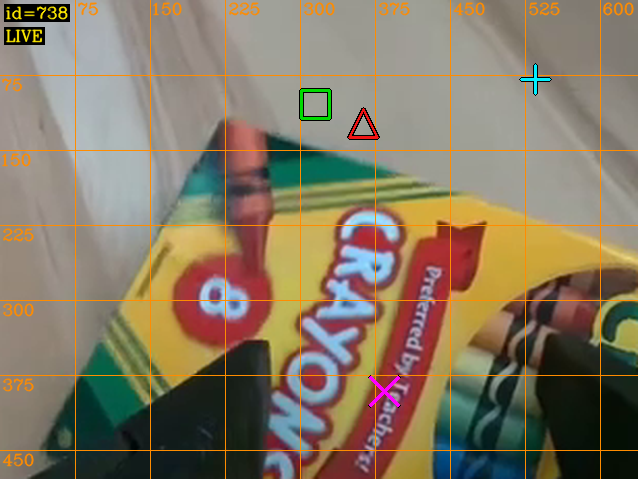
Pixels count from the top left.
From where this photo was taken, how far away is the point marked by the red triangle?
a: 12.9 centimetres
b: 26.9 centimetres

a

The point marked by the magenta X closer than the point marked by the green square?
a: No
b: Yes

b

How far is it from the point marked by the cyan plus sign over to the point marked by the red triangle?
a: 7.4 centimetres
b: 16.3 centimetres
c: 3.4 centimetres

c

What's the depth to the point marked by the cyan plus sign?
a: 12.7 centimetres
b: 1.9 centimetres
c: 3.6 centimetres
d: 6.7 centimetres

a

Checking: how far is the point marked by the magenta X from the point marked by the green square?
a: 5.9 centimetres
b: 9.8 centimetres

a

